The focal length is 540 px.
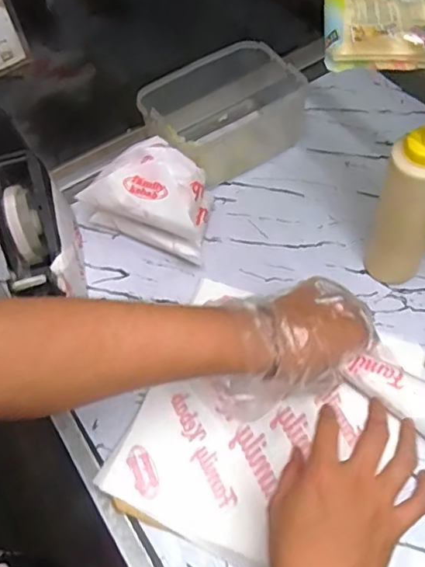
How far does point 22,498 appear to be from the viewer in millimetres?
1390

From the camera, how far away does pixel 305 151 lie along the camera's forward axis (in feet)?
2.331

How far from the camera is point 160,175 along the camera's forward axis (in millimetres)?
611

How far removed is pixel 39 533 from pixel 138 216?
111.0 cm

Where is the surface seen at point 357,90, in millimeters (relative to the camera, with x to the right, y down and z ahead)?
(208, -277, 769)

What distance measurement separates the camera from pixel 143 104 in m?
0.655

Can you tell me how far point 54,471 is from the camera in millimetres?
1415

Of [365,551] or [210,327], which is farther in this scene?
[210,327]

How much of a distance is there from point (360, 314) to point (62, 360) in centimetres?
26.3

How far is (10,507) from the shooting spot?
1.376 metres

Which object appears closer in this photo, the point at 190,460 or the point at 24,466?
the point at 190,460

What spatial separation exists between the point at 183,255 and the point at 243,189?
0.132m

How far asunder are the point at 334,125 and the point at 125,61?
29.6cm

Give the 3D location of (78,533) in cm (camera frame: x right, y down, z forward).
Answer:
(-34.4, 64.5, 138.8)

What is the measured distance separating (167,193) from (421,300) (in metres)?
0.302

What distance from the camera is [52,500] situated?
1401 mm

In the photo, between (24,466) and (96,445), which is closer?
(96,445)

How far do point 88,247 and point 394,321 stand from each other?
370mm

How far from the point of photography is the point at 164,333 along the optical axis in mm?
407

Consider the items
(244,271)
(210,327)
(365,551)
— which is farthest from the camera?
(244,271)

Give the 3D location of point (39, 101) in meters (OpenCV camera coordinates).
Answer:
(-0.226, -0.237, 0.711)

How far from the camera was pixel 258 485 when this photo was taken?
1.604 feet

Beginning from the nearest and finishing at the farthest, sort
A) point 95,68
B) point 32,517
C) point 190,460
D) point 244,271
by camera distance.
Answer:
point 190,460
point 244,271
point 95,68
point 32,517
